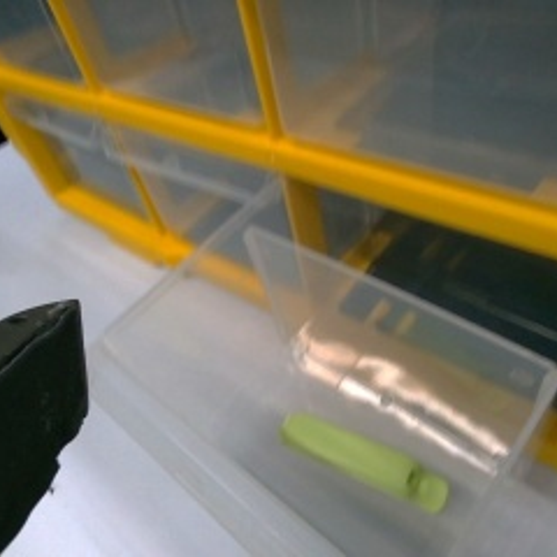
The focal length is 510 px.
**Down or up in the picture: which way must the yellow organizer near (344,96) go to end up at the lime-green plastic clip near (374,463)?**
Down.

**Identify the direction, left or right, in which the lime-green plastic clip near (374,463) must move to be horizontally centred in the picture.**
Left.

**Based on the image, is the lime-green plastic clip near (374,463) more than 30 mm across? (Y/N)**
N.

